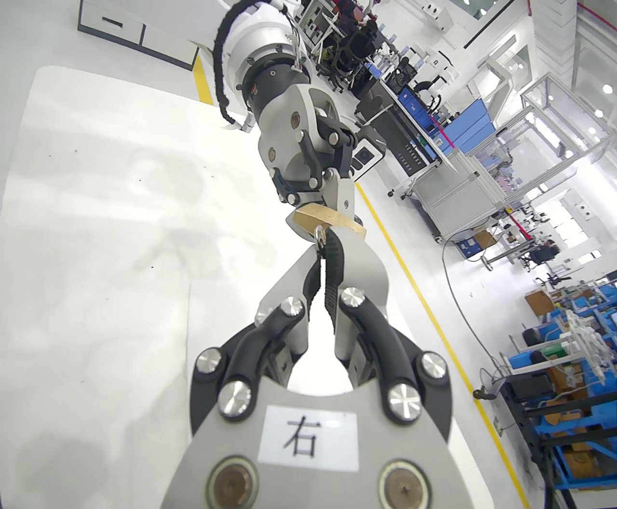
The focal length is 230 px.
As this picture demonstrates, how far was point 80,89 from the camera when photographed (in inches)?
13.87

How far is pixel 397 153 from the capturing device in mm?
3127

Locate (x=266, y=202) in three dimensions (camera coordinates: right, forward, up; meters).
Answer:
(-0.092, 0.463, 0.081)

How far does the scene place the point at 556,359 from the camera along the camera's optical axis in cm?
211.6

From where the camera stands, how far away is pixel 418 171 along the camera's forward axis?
291.3cm

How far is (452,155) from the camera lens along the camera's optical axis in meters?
2.999

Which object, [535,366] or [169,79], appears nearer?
[169,79]

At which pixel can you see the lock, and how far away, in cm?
(312, 219), 15.9 cm

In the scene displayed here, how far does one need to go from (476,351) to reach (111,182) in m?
2.952

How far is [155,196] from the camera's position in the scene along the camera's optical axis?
336mm

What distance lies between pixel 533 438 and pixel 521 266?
18.874 ft

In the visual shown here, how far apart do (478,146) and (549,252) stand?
4544 millimetres

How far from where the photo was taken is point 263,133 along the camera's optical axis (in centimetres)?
19.7

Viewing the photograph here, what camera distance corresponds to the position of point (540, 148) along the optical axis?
2562 mm

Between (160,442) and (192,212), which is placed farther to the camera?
(192,212)

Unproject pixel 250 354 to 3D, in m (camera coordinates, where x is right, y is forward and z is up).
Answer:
(-0.019, 0.071, -0.035)

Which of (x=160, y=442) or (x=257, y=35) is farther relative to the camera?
(x=160, y=442)

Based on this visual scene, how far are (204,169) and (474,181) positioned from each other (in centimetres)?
336.6
